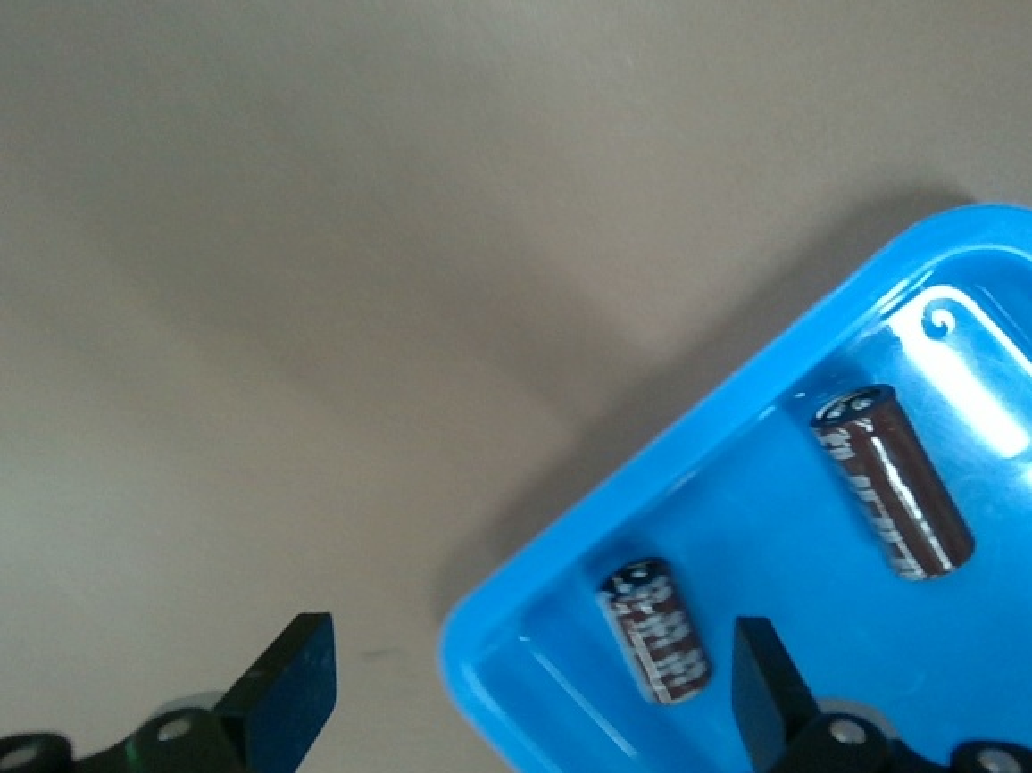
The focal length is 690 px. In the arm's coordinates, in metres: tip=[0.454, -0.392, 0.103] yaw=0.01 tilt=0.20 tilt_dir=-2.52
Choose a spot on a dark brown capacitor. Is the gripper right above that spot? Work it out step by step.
Dark brown capacitor: at (863, 429)
Where the gripper would land: (583, 529)
Gap right in the image ~ 0.090 m
Gap up in the image ~ 0.037 m
Image right, in the arm's axes = (cos(yaw), sin(yaw)) = (cos(0.01), sin(0.01)) = (1.000, 0.010)
Image up, in the arm's axes = (-sin(yaw), cos(yaw)) = (-0.010, 1.000)
Move = gap right * image right + gap up * image up = 0.090 * (1.000, 0.010) + 0.037 * (-0.010, 1.000) = (0.090, 0.038) m
Goal = tip + move = (0.454, -0.392) + (0.090, 0.038) = (0.544, -0.354) m
Length of the move = sqrt(0.090**2 + 0.038**2) = 0.098 m
Lined up (within 0.02 m)? 0.098 >= 0.02, so no
